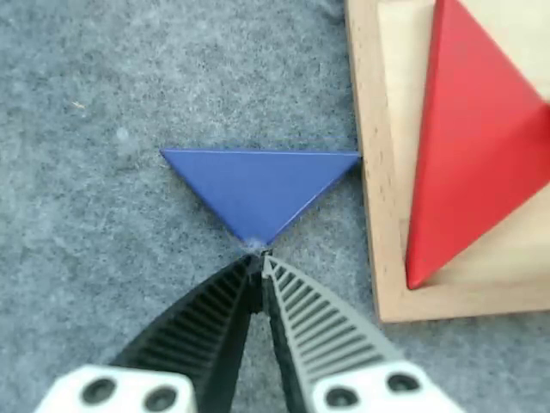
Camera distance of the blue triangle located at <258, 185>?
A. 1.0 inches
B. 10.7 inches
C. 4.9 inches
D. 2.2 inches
C
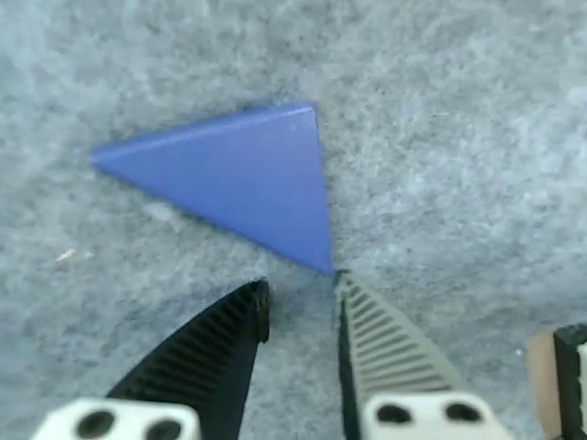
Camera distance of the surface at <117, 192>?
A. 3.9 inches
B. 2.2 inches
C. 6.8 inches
A
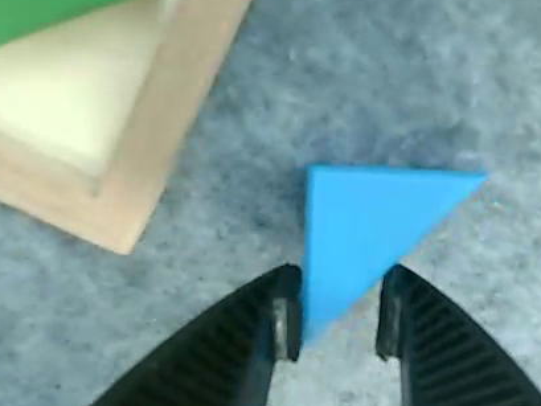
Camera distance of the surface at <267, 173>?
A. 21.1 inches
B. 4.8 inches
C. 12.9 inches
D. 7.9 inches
B
